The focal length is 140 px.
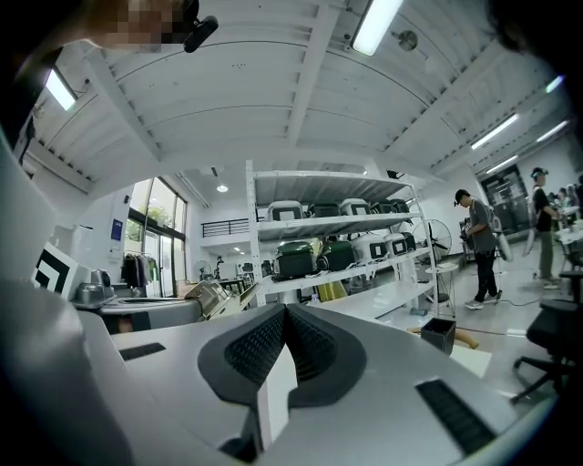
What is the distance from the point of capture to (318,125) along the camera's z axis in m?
1.565

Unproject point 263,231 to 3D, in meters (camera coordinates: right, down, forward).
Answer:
(-0.195, -0.036, 1.078)

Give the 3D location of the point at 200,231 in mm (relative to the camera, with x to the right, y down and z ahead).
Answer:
(-4225, -223, 6009)

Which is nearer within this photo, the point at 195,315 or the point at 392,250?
the point at 195,315

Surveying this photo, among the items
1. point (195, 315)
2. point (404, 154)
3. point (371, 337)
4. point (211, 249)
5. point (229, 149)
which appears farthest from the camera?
point (211, 249)

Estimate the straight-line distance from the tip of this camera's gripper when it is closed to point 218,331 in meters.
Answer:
0.056

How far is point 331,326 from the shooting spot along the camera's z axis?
70 millimetres

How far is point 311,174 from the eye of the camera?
1070mm

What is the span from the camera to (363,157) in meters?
1.949

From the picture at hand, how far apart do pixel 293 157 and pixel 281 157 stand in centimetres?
19.0

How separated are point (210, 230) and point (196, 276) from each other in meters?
2.291

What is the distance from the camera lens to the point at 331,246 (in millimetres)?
1122

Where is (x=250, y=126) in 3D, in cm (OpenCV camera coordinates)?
(-47.5, -140.6, 144.6)

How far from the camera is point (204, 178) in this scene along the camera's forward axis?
4.566 meters

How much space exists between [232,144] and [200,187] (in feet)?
14.868

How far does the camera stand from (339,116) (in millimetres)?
1422

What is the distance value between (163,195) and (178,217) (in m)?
1.277

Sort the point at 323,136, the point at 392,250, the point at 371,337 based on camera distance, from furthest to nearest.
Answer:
1. the point at 323,136
2. the point at 392,250
3. the point at 371,337

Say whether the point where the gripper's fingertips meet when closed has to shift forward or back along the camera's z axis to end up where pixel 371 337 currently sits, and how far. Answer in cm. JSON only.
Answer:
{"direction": "back", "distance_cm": 5.1}

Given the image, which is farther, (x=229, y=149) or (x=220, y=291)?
(x=229, y=149)

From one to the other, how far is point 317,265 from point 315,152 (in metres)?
1.577

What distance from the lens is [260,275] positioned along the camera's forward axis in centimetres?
83.0

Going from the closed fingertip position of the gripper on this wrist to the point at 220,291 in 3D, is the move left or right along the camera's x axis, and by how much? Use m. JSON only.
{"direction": "left", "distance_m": 0.079}

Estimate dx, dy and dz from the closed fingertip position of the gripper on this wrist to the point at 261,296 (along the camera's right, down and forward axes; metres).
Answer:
(-0.156, 0.318, 0.695)

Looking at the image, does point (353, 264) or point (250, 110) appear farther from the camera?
point (250, 110)

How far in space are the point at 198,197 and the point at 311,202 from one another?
19.458ft

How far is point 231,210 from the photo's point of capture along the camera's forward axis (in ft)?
20.825
